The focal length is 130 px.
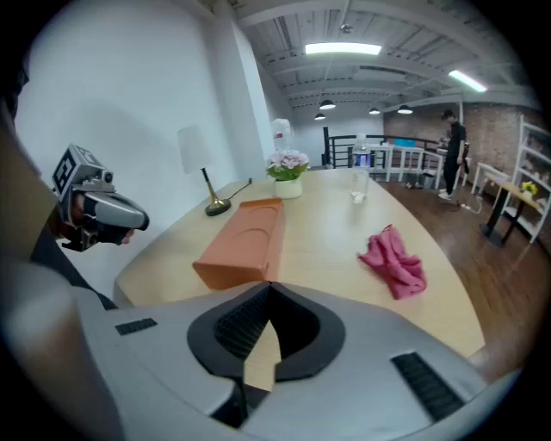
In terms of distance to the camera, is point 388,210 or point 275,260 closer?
point 275,260

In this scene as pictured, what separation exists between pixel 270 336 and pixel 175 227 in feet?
2.027

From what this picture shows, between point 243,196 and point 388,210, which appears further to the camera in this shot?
point 243,196

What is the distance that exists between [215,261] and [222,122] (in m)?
1.263

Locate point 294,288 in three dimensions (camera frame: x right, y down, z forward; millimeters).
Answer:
(17, 53, 89)

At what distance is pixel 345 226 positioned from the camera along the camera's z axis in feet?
1.102

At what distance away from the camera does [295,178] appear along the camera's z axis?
53.0cm

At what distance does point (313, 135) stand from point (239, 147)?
4.540 meters

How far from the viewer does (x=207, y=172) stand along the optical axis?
84.5cm

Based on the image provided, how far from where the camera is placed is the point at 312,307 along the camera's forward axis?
0.063 m

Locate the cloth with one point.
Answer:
(394, 261)

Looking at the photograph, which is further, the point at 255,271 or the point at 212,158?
the point at 212,158

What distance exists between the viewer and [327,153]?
348.3cm

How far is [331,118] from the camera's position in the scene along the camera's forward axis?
4.059 metres

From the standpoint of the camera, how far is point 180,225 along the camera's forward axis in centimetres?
55.4

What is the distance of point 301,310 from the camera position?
0.216 ft

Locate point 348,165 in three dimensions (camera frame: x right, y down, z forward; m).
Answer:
(2.081, -1.435, 3.103)

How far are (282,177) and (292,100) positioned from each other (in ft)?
18.245

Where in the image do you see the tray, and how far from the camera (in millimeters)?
[245, 241], 255 millimeters
